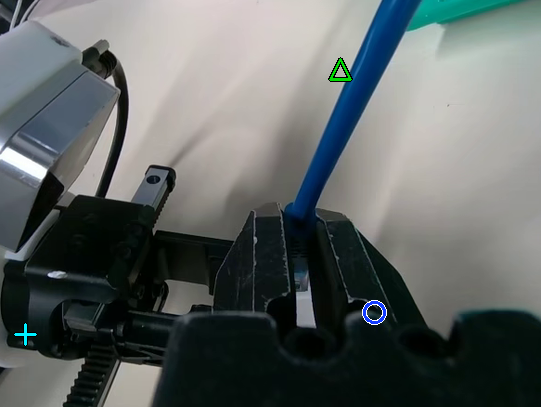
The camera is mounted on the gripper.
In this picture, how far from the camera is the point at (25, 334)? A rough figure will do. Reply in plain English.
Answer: It's roughly 12 cm from the lens.
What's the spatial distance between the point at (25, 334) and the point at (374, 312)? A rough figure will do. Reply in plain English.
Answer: Estimated: 11 cm.
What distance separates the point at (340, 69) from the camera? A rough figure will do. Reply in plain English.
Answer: The point at (340, 69) sits about 19 cm away.
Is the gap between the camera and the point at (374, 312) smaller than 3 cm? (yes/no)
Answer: no
